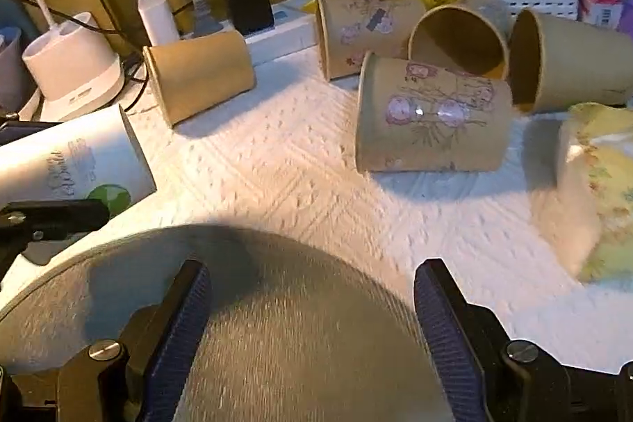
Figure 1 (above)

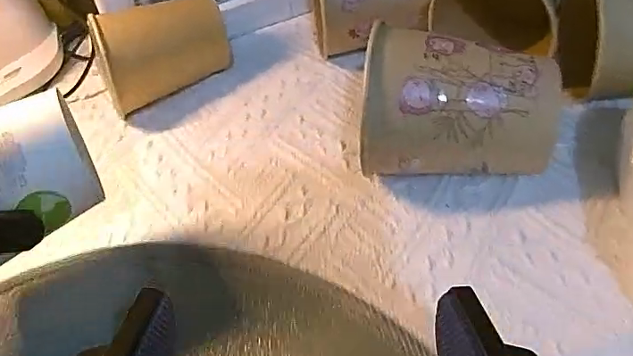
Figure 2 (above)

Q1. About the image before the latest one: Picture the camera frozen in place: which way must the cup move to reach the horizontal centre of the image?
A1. left

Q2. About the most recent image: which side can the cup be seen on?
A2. right

